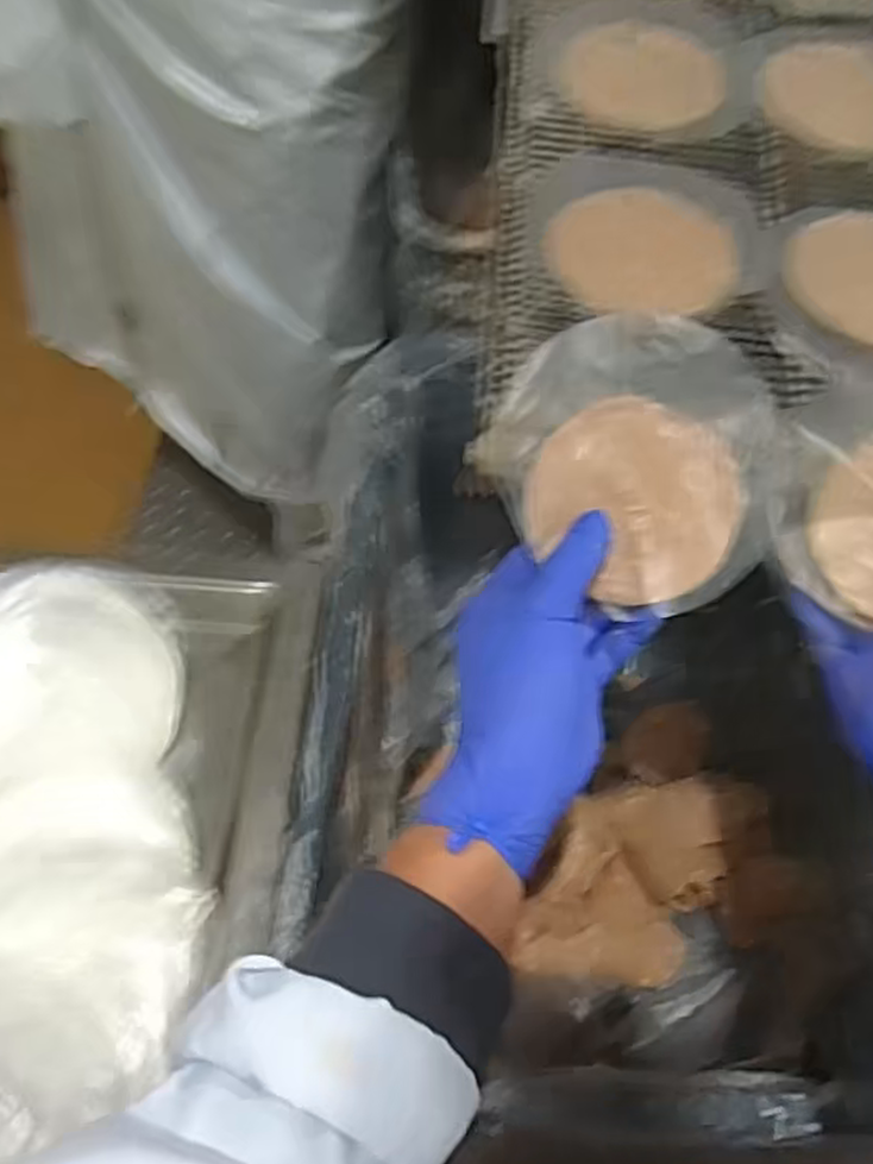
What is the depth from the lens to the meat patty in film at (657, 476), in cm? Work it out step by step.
Edges: (469, 461), (776, 461)
Physical size parallel to the image plane ≈ 12.9 cm
Size in the image = 776 − 469 = 307 px
Focal length ≈ 870 px
Depth = focal length × physical size / size in the image = 870 × 12.9 / 307 = 36.6 cm
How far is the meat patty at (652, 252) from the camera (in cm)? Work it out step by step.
Edges: (542, 244), (739, 253)
Physical size parallel to the image plane ≈ 9.2 cm
Size in the image = √((739 − 542)² + (253 − 244)²) = 197 px
Depth = focal length × physical size / size in the image = 870 × 9.2 / 197 = 40.6 cm
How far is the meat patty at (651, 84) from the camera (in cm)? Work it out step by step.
Edges: (555, 77), (725, 77)
Physical size parallel to the image plane ≈ 9.1 cm
Size in the image = 725 − 555 = 170 px
Depth = focal length × physical size / size in the image = 870 × 9.1 / 170 = 46.6 cm
